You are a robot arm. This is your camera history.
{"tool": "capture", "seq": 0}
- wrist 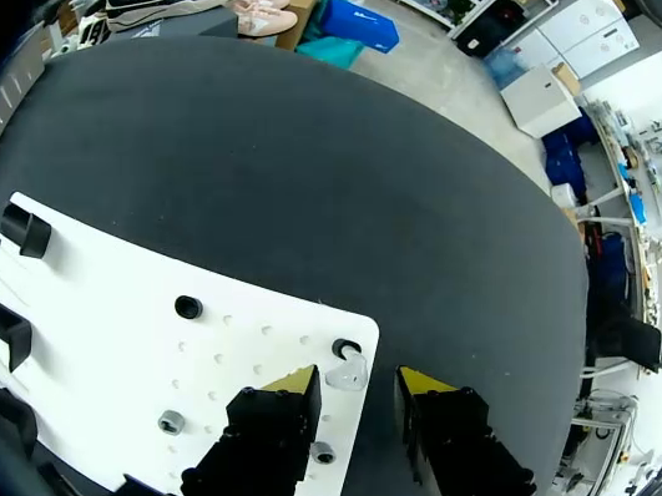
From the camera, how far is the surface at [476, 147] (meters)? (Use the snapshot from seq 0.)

0.223 metres

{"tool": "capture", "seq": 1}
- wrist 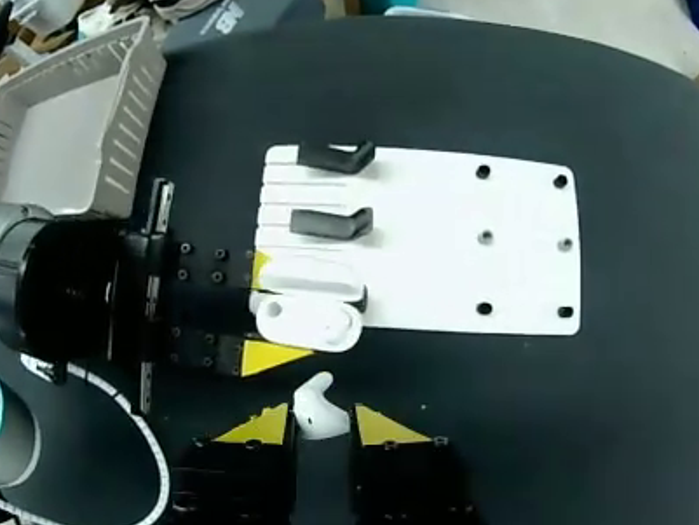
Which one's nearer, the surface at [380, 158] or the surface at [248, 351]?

The surface at [248, 351]

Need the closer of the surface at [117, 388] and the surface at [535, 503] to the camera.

The surface at [535, 503]

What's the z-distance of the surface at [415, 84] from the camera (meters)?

0.342 metres

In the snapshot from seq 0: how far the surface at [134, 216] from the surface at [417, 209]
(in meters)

0.182 metres

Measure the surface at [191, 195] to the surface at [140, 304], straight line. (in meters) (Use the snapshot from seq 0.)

0.066 metres

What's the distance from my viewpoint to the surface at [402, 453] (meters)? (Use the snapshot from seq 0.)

0.130 metres

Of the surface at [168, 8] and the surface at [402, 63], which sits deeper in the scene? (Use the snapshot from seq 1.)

The surface at [168, 8]

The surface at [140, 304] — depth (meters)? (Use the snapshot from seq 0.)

0.105 metres

